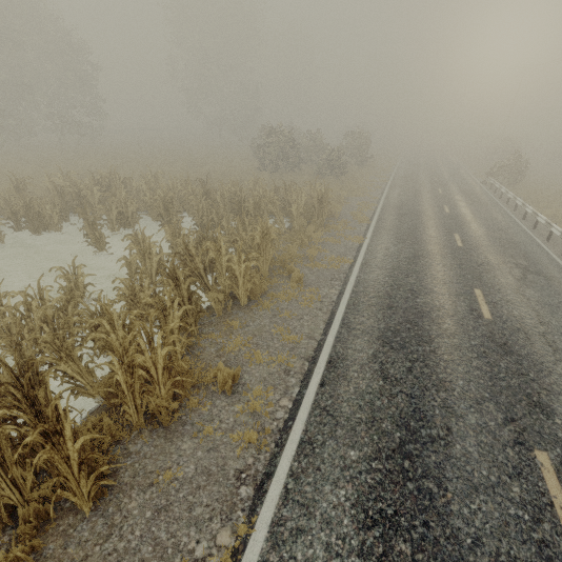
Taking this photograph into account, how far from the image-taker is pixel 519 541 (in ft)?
12.5

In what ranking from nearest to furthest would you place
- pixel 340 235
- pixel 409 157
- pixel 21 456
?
1. pixel 21 456
2. pixel 340 235
3. pixel 409 157

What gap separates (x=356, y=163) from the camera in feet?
110

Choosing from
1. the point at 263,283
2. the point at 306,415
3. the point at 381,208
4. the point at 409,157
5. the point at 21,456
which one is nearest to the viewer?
the point at 21,456

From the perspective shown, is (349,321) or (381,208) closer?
(349,321)

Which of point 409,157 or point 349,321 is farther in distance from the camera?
point 409,157

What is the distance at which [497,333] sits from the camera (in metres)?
7.83

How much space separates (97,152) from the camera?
31930 mm

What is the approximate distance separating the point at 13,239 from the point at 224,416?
529 inches

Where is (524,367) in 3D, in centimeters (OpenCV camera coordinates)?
(502, 180, 671)

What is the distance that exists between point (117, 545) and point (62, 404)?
152 inches

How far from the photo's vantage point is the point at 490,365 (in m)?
6.73

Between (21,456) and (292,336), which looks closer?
(21,456)

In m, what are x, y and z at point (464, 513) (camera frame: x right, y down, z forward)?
(2.34, 2.96, 4.08)

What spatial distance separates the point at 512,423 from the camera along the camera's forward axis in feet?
17.7

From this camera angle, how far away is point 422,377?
6381 mm

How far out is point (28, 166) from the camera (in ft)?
78.9

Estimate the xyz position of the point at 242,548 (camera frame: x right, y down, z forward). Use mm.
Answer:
(-443, 3140, 3790)
